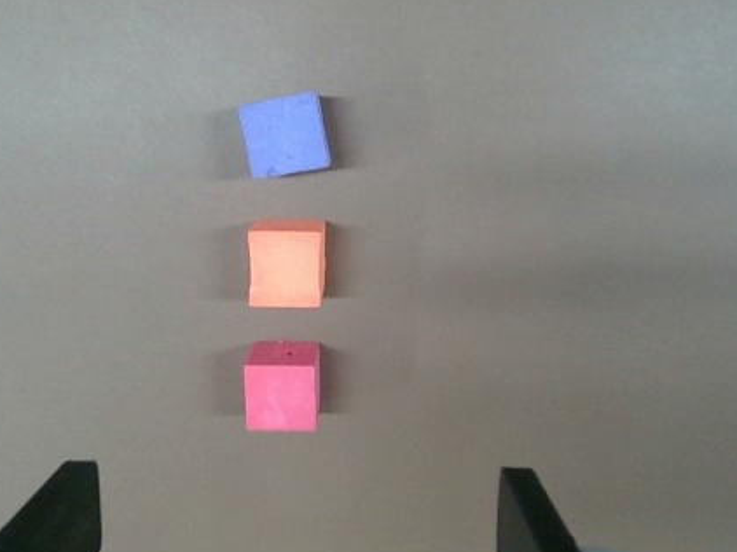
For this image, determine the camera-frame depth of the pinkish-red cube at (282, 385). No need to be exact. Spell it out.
fifty-seven centimetres
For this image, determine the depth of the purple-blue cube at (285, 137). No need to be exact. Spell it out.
fifty-three centimetres
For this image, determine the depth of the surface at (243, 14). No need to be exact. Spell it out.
fifty-six centimetres
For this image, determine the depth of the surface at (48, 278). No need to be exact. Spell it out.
sixty centimetres
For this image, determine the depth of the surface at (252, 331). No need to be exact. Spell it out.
sixty-two centimetres
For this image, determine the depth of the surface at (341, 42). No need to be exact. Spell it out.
fifty-six centimetres
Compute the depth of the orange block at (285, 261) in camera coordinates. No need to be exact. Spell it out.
fifty-five centimetres
